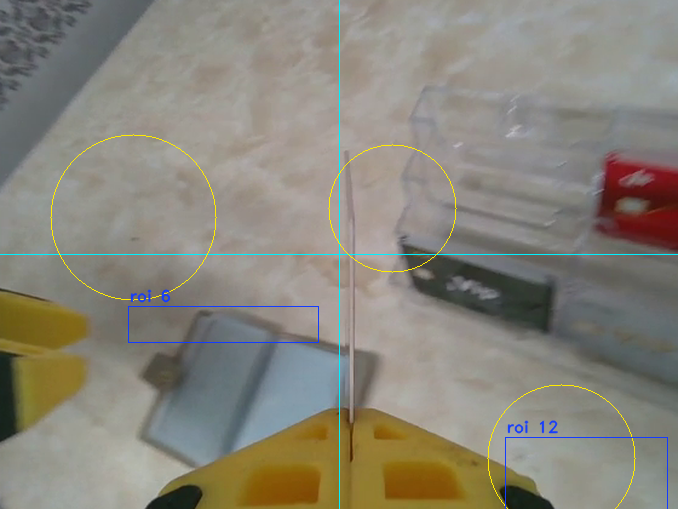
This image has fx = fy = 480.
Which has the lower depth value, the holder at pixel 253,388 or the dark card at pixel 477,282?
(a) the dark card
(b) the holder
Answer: a
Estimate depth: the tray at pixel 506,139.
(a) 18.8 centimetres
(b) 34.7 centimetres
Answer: b
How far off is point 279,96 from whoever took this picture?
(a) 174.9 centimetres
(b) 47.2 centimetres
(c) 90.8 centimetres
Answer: b
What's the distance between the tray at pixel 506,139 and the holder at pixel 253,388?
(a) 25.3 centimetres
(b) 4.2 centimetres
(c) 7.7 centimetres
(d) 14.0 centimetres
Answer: a
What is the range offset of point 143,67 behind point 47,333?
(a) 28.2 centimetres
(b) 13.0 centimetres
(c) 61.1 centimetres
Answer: a
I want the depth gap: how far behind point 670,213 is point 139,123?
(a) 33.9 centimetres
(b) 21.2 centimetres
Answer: a
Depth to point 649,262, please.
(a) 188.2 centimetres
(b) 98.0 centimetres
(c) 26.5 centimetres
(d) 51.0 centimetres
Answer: c
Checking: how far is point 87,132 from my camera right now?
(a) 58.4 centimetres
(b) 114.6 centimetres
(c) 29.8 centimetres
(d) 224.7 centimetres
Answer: a
